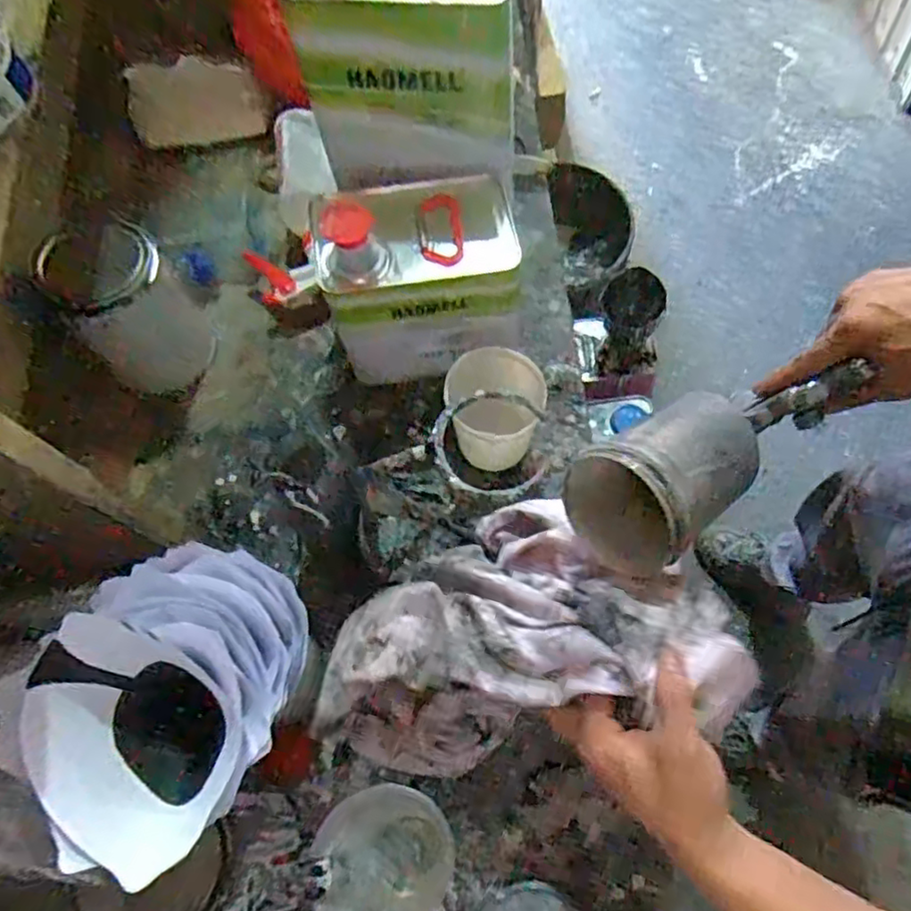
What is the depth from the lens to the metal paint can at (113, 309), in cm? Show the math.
Opposite edges: (54, 233), (185, 396)
Physical size parallel to the image plane ≈ 20.0 cm
Size in pixels = √((185 − 54)² + (396 − 233)²) = 209 px
Focal length ≈ 660 px
Depth = focal length × physical size / size in pixels = 660 × 20.0 / 209 = 63.2 cm
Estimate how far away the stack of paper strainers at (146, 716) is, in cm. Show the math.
Opposite edges: (269, 566), (61, 872)
Physical size parallel to the image plane ≈ 22.8 cm
Size in pixels = √((269 − 61)² + (872 − 566)²) = 370 px
Depth = focal length × physical size / size in pixels = 660 × 22.8 / 370 = 40.7 cm
